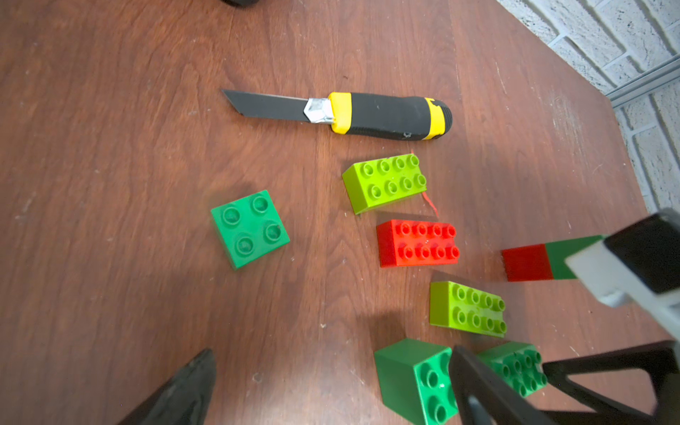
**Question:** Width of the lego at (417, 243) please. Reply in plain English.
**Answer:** The lego at (417, 243) is roughly 1.2 in across.

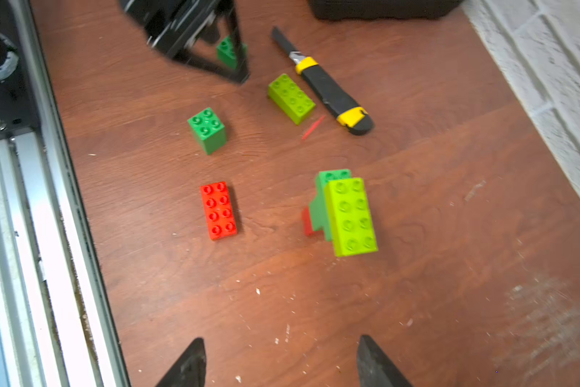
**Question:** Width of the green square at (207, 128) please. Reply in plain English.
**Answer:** The green square at (207, 128) is roughly 1.4 in across.

